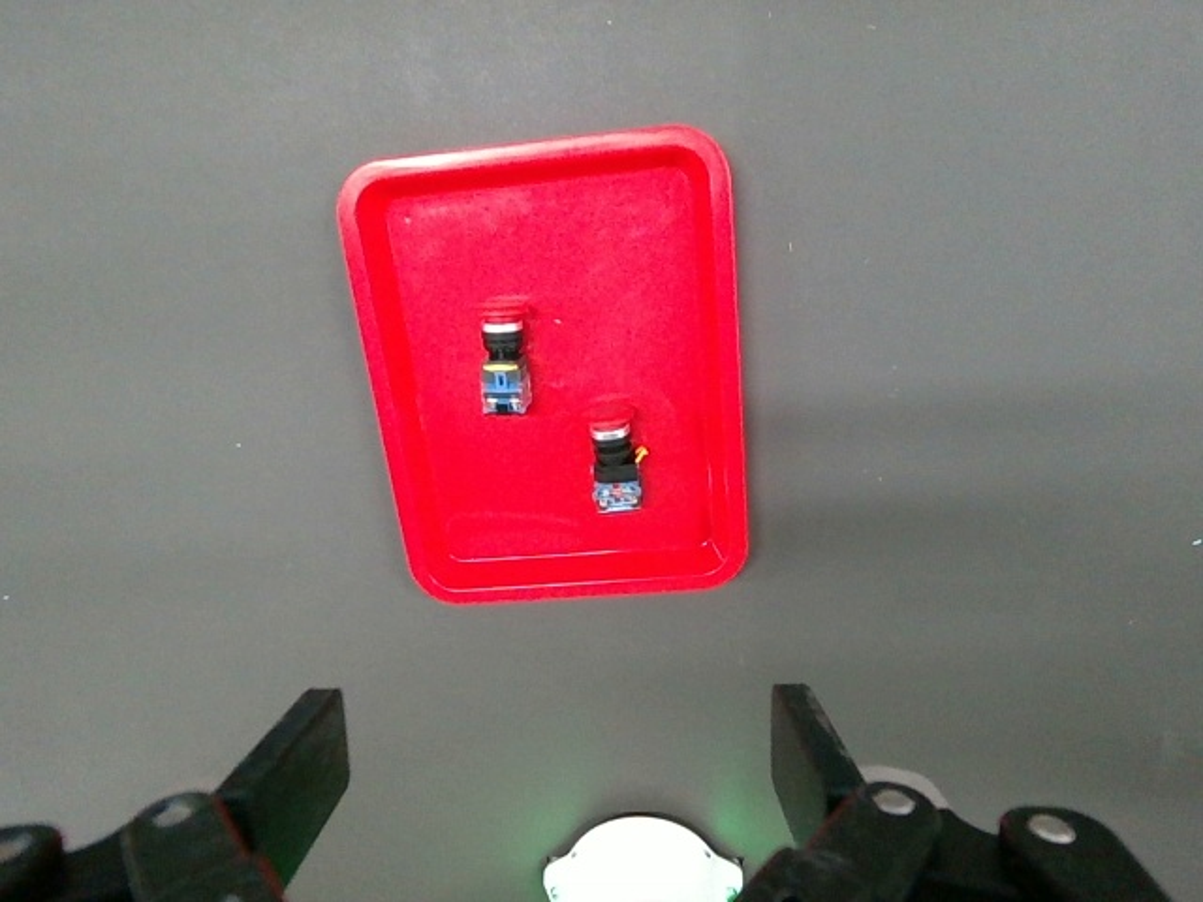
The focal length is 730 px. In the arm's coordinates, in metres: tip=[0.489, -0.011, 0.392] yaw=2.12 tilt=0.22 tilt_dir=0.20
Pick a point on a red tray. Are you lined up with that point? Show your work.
Red tray: at (547, 226)
Going straight down, the gripper lands at: (632, 389)
Gap right in the image ≈ -0.058 m
Gap up in the image ≈ 0.118 m
Image right, in the arm's axes = (cos(yaw), sin(yaw)) = (cos(2.12), sin(2.12)) = (-0.522, 0.853)
Image up, in the arm's axes = (-sin(yaw), cos(yaw)) = (-0.853, -0.522)
Move = gap right · image right + gap up · image up = -0.058 · (-0.522, 0.853) + 0.118 · (-0.853, -0.522) = (-0.070, -0.111) m
Target = tip + move = (0.489, -0.011) + (-0.070, -0.111) = (0.419, -0.122) m
Distance to move = √((-0.070)² + (-0.111)²) = 0.131 m
Lined up (within 0.02 m)? 0.131 ≥ 0.02, so no
